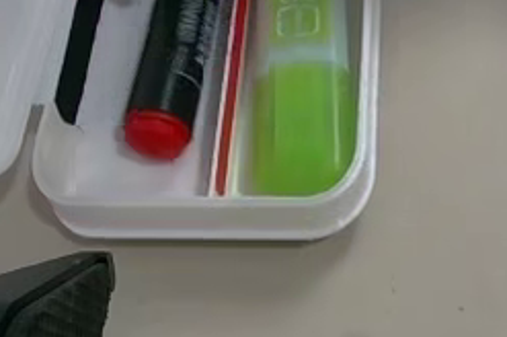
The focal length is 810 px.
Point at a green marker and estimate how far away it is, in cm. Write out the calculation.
Location: (304, 101)
Opposite edges: (261, 38), (345, 38)
Apparent size = 345 - 261 = 84 px
Physical size ≈ 2.4 cm
Distance = focal length · physical size / apparent size = 810 · 2.4 / 84 = 23.1 cm
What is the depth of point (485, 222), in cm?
20.6
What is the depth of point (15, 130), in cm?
22.1
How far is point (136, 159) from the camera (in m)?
0.224
